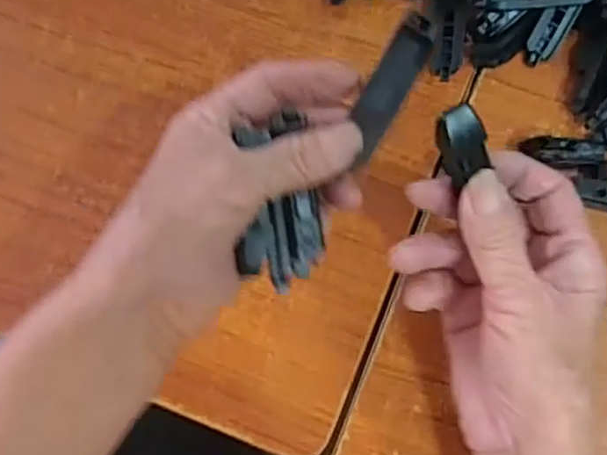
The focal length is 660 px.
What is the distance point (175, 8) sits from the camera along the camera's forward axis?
41.0cm

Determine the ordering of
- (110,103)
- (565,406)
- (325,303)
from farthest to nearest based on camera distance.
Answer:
(110,103)
(325,303)
(565,406)

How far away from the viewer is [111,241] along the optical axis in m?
0.26

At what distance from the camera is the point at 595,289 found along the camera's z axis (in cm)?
25.7

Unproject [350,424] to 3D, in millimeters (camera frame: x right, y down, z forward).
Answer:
(25, 103, 345)

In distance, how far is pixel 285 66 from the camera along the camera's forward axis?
0.947ft

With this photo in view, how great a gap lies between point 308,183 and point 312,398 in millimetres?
136

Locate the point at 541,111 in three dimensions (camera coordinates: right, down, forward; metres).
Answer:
(0.140, -0.068, 0.377)

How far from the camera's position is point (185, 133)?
0.919 feet

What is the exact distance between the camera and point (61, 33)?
41.9 centimetres

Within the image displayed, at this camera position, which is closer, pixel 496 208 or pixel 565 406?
pixel 565 406

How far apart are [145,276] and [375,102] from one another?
11.4 cm

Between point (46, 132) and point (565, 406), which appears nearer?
point (565, 406)

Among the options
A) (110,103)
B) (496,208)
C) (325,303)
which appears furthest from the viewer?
(110,103)

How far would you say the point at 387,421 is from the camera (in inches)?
13.54

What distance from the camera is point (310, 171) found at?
0.888 ft

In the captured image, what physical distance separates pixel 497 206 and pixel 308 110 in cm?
9.1

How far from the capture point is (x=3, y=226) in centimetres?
39.2

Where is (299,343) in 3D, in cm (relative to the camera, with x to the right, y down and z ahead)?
(-0.1, 6.3, 36.1)

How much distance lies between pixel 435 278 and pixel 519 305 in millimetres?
41

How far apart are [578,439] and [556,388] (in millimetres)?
23

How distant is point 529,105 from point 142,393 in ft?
0.86

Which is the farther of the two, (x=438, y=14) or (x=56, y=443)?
(x=438, y=14)
